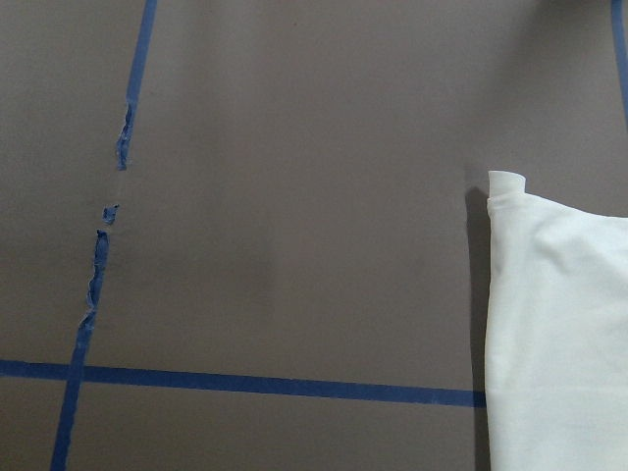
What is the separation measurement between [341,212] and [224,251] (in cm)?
8.8

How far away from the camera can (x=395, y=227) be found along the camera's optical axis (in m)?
0.329

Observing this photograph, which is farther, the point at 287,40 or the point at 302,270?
the point at 287,40

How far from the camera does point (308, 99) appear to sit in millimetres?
357

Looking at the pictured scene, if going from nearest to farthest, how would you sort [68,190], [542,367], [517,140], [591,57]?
1. [542,367]
2. [68,190]
3. [517,140]
4. [591,57]

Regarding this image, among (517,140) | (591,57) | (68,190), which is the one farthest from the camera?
(591,57)

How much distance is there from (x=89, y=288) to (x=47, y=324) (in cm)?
3.4

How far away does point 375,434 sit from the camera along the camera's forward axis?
0.289m

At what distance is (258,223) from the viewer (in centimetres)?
32.6

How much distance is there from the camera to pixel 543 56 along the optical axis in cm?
37.6

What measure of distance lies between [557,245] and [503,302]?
0.061 meters

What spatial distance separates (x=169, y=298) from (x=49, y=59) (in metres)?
0.219

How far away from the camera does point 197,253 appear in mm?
318

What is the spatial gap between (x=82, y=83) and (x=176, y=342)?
0.705 ft

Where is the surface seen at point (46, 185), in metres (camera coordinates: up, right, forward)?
(0.038, -0.193, 0.328)

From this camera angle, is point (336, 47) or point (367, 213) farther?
point (336, 47)

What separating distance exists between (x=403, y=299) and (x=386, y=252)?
0.035 metres

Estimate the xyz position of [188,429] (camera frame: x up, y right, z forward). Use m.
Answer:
(-0.120, -0.079, 0.286)

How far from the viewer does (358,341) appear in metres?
0.305

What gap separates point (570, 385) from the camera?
0.299m

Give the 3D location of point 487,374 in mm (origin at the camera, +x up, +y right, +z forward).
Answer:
(-90, 114, 301)

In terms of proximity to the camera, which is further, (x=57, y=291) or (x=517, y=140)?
(x=517, y=140)

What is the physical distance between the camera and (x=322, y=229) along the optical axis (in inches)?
12.86
